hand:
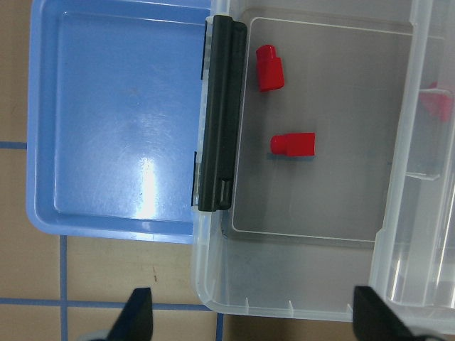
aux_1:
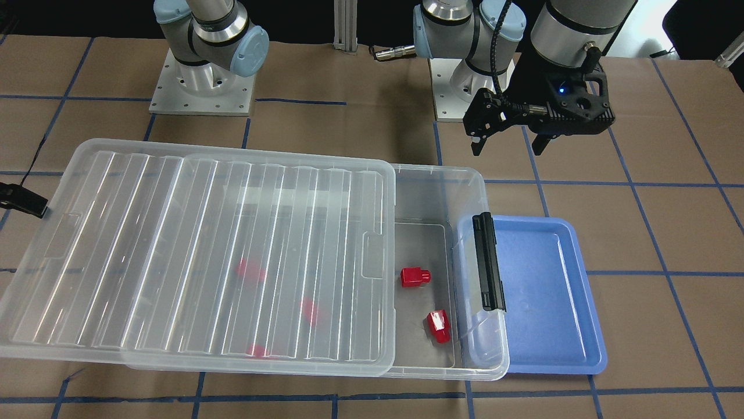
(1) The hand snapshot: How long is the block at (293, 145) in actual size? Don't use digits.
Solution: two inches
